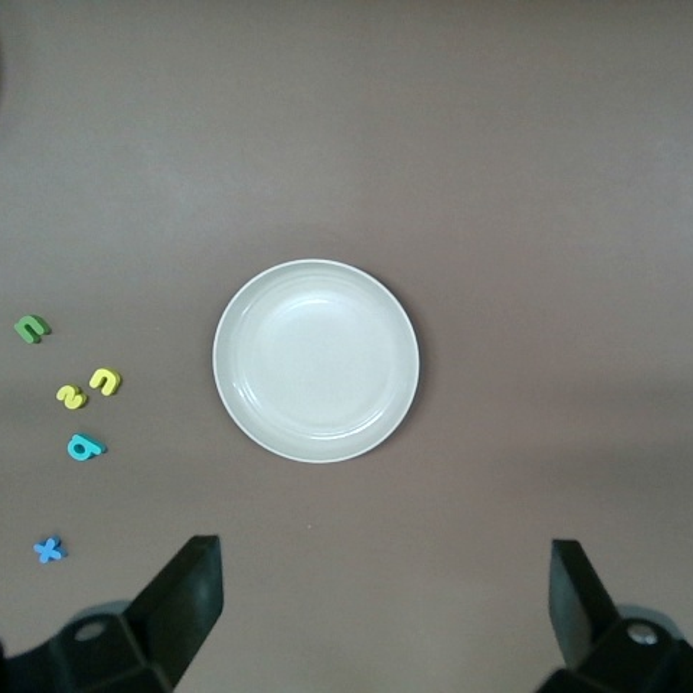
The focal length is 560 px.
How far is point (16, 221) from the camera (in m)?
0.543
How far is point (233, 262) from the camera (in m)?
0.547
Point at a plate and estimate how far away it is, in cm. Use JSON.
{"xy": [314, 347], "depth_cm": 55.4}
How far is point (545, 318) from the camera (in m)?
0.551
